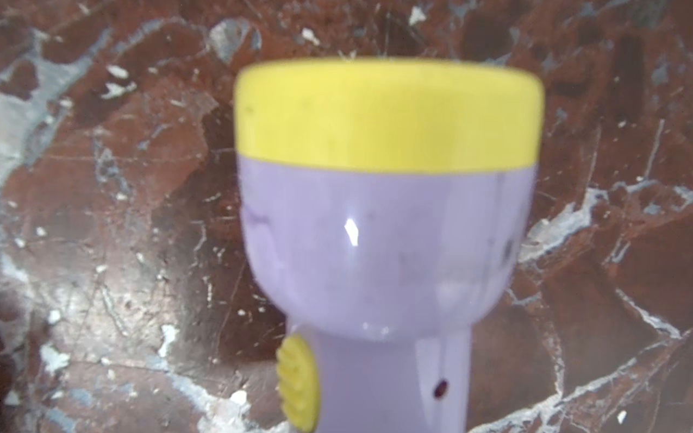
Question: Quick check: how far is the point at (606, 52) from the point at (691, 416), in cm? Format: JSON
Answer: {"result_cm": 20.0}

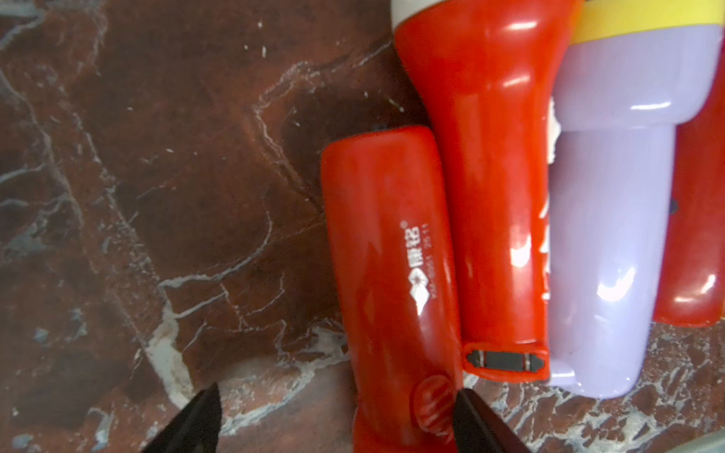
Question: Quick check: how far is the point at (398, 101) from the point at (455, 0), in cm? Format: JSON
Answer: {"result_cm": 4.3}

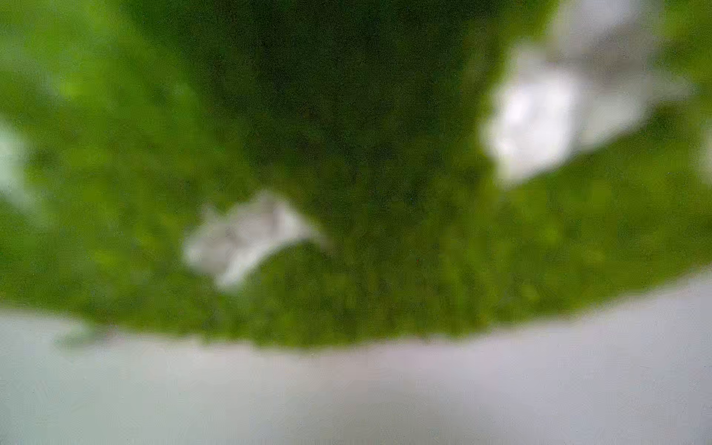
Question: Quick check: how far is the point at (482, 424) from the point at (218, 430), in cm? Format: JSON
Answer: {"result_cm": 12.8}

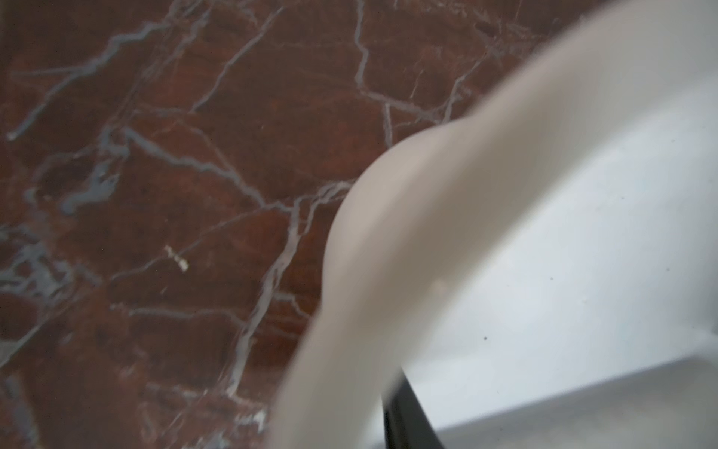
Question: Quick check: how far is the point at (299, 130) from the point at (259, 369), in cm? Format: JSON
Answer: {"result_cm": 10.0}

